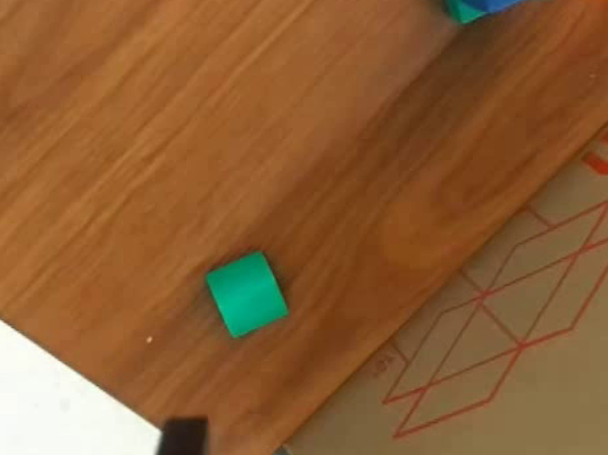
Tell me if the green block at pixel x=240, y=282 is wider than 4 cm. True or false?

False.

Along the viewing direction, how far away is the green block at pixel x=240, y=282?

449 mm.

